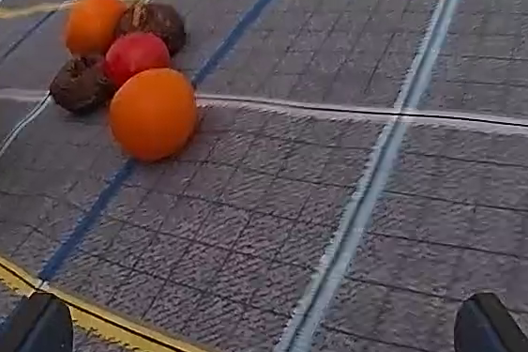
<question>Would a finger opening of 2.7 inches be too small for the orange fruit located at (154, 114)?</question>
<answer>no</answer>
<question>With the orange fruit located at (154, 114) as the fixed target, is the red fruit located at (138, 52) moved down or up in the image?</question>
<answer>down</answer>
